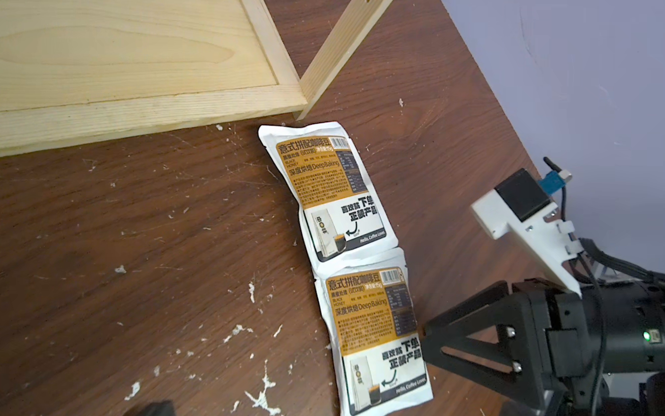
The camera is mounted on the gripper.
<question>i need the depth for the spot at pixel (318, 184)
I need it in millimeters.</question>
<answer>Close to 267mm.</answer>
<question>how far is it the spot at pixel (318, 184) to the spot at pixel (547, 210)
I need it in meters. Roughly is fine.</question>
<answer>Close to 0.17m.</answer>
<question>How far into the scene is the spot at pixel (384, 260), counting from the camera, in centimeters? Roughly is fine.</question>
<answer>It's roughly 29cm from the lens.</answer>
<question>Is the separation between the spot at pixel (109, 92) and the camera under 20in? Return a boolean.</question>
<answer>True</answer>
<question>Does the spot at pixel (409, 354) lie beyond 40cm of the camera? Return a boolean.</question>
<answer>False</answer>
